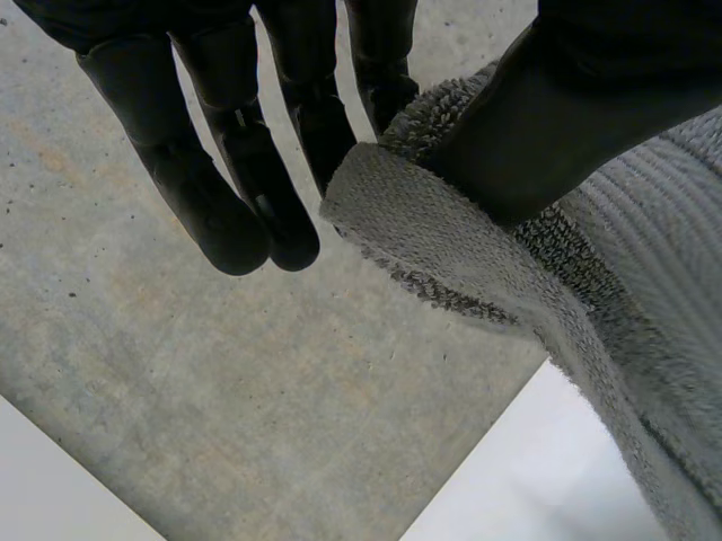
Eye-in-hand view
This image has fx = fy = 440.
From where the picture was taken, the spot at pixel (24,507) is about 39.2 centimetres away.
The depth of the spot at pixel (144,234) is 50.3 centimetres.
From the viewpoint of this photo, the spot at pixel (275,478) is 50.5 centimetres away.
The distance of the spot at pixel (254,473) from the spot at pixel (275,478) is about 2.5 centimetres.
Seen from the camera, the spot at pixel (419,320) lies at a depth of 53.8 centimetres.
From the lens, the spot at pixel (254,473) is about 50.2 centimetres away.
The vector from the spot at pixel (24,507) to the spot at pixel (395,353) has a length of 38.5 centimetres.
